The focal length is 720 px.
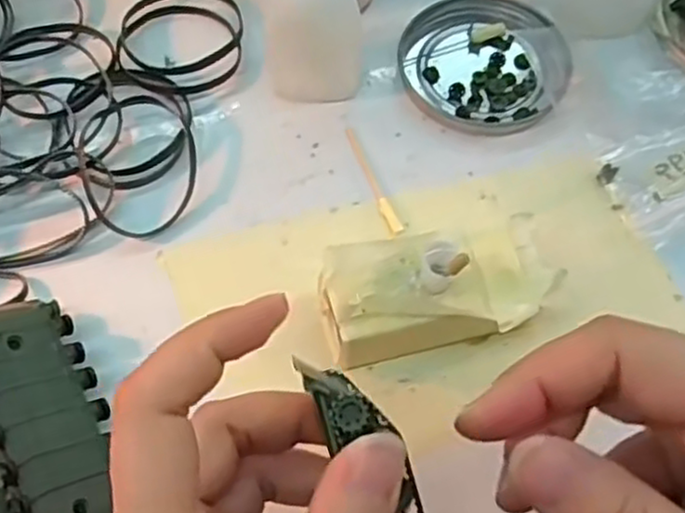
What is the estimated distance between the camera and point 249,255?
0.30 meters

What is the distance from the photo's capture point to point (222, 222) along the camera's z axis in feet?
1.02

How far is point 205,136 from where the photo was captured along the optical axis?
33.0 cm

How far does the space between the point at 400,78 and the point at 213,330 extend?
0.20 meters

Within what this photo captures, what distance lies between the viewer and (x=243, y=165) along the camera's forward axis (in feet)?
1.06

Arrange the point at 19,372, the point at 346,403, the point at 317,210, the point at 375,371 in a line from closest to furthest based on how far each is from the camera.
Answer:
1. the point at 346,403
2. the point at 19,372
3. the point at 375,371
4. the point at 317,210

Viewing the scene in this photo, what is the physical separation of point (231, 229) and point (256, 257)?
18 millimetres

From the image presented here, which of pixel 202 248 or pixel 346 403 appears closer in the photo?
pixel 346 403

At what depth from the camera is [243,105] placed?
34.0 centimetres

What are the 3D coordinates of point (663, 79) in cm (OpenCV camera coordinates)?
(14.9, -8.3, 34.4)

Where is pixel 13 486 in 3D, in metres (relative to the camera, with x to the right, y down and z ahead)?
(-0.106, 0.074, 0.229)

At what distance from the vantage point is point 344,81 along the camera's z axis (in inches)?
12.97

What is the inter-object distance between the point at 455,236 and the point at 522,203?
0.05 m

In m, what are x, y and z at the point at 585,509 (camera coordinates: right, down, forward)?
(0.054, 0.057, 0.168)

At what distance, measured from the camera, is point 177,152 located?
1.062ft

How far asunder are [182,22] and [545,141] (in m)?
0.19

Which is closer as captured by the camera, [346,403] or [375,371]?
[346,403]

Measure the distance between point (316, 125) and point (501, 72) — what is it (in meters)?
0.09

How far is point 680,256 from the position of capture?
30.7 cm

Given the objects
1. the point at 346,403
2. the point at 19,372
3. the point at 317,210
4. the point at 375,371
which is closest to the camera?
the point at 346,403

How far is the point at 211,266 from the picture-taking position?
302mm

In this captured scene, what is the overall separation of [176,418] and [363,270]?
0.11 m
